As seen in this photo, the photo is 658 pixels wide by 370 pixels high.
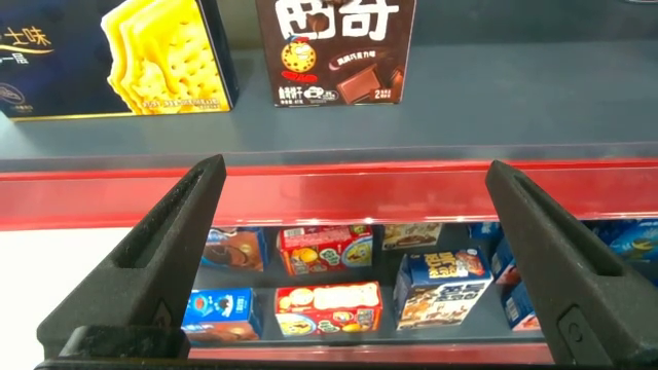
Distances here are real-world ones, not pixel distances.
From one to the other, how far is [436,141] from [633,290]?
0.15m

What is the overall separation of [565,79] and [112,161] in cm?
33.2

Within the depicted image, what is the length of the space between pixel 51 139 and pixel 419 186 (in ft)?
0.82

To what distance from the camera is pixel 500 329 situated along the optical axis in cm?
54.9

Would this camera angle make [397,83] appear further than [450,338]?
No

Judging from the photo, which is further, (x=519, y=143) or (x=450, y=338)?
(x=450, y=338)

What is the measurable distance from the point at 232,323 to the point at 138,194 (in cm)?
32.2

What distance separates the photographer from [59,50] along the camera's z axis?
0.21 m

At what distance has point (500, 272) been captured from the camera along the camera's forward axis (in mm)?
582

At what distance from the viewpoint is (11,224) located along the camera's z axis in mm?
216

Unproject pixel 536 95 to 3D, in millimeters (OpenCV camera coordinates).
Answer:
(151, -69, 243)

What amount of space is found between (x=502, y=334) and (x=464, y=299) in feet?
0.41

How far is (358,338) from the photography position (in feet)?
1.76

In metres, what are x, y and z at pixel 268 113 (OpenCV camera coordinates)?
(-0.042, -0.053, 0.234)

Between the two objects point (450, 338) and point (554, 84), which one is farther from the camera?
point (450, 338)

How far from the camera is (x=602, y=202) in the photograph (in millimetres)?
207

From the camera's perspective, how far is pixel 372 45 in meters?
0.20

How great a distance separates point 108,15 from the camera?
7.51 inches

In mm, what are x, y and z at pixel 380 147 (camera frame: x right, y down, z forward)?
(33, -26, 210)

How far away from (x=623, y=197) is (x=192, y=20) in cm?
28.2

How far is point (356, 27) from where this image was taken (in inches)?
7.58
